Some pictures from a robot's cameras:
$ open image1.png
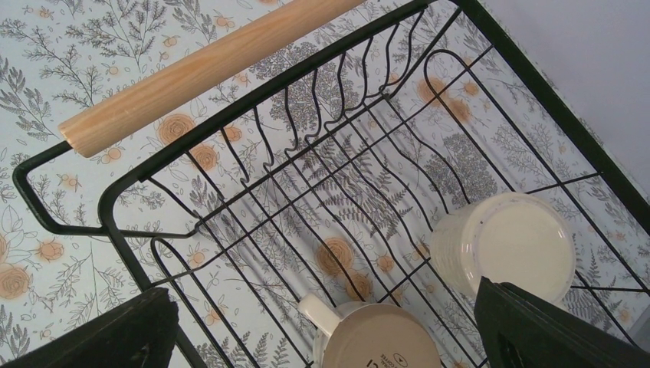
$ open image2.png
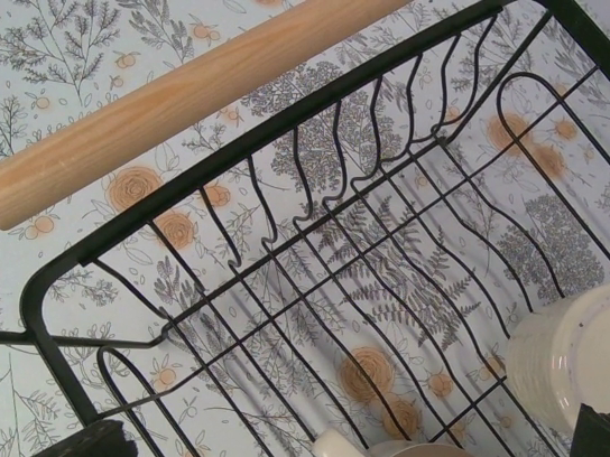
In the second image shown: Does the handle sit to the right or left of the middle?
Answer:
left
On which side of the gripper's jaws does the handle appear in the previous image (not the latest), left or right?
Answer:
left
